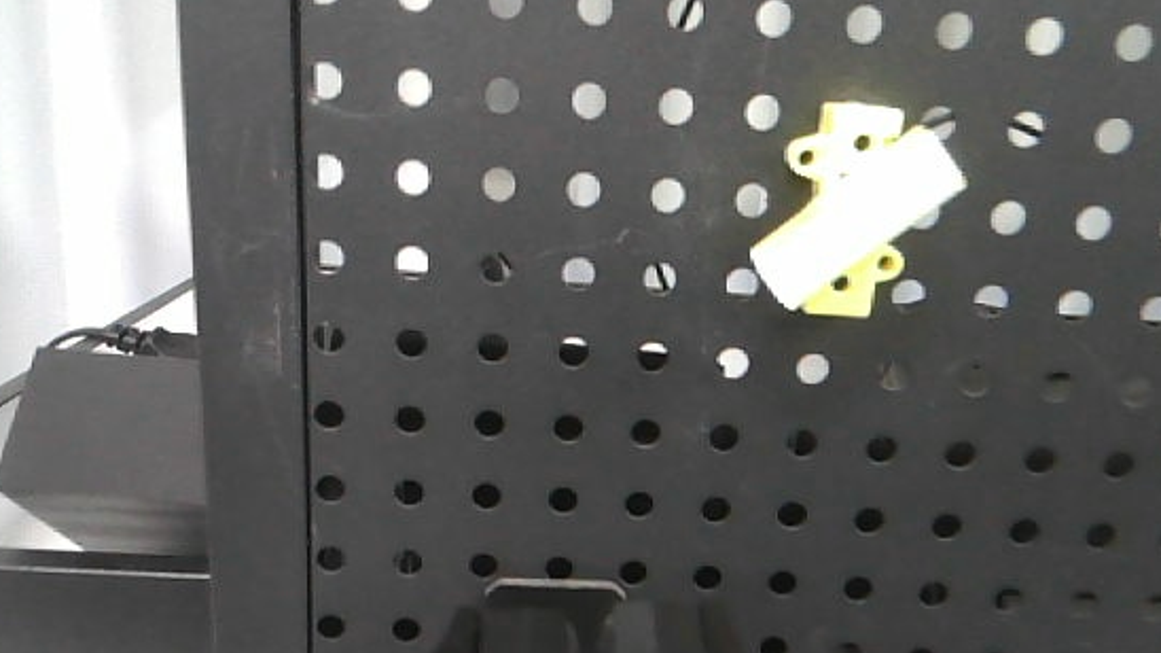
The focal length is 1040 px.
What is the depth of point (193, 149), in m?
0.19
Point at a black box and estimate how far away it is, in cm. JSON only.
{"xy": [92, 444], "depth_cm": 25.4}
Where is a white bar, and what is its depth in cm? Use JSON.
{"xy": [854, 221], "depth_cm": 17.8}
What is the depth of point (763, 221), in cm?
19.1
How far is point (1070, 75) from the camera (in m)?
0.18
